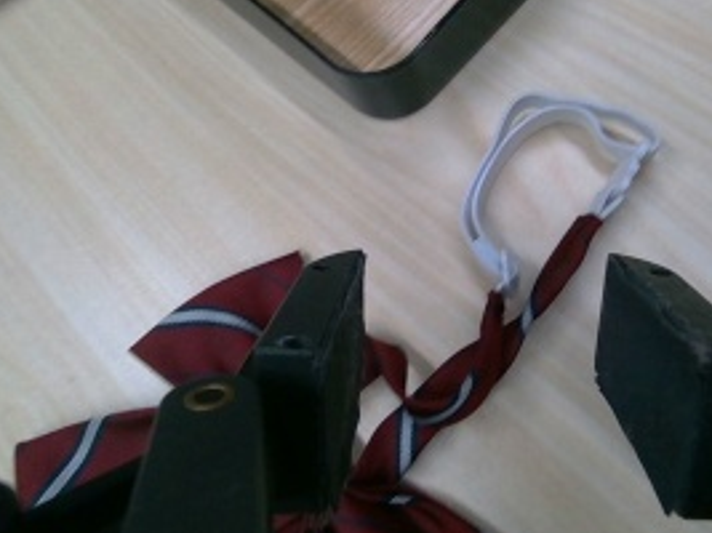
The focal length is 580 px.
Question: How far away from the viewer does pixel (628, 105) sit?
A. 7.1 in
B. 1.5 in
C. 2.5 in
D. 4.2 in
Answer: A. 7.1 in

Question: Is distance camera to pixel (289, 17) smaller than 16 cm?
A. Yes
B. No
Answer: B. No

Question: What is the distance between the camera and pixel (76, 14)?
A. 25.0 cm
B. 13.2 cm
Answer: A. 25.0 cm

